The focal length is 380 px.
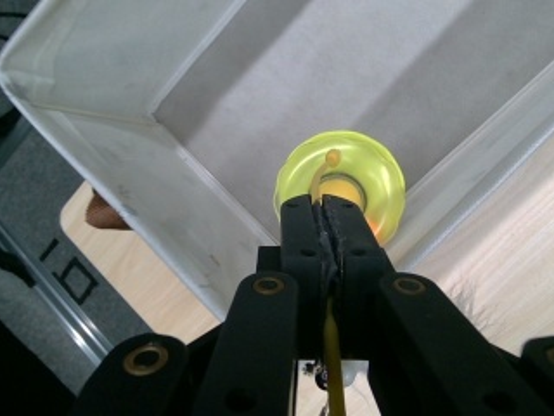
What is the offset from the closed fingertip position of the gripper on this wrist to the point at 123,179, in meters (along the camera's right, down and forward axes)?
(-0.121, -0.028, 0.158)

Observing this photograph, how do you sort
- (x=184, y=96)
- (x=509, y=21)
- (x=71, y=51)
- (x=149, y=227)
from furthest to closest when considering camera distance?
(x=184, y=96) > (x=509, y=21) > (x=71, y=51) > (x=149, y=227)

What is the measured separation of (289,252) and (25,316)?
1.481 m

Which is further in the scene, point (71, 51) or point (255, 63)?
point (255, 63)

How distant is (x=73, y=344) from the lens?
1230mm

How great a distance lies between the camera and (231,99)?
408 millimetres

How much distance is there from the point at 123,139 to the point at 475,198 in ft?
0.928

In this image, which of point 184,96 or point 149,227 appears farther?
point 184,96

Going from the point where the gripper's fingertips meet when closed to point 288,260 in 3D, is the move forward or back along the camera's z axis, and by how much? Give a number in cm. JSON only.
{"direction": "back", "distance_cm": 2.7}

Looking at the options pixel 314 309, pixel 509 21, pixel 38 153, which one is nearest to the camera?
pixel 314 309

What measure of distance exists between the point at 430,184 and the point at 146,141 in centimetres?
28.3

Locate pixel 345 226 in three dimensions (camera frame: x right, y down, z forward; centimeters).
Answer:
(1.9, 0.5, 10.6)

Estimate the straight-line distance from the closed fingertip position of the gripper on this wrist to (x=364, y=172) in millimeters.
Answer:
76

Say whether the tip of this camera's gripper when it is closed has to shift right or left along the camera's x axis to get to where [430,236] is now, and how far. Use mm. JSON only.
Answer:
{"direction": "right", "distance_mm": 71}

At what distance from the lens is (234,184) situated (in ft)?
1.367

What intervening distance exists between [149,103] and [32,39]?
0.548ft

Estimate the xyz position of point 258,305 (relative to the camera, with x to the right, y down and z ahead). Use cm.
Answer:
(-0.3, 1.8, 6.9)

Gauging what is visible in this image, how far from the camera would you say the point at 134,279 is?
0.459m

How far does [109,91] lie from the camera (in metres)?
0.348

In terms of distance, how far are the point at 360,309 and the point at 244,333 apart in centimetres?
3.4

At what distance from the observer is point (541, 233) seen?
14.09 inches

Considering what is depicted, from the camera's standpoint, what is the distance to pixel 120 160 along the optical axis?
0.293m

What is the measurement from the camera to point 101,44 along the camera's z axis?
0.304m

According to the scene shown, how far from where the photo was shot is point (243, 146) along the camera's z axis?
0.410m

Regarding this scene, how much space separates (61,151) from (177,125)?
19.4cm

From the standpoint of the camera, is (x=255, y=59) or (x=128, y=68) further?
(x=255, y=59)

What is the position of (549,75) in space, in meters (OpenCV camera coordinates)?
(0.250, -0.122, 0.337)
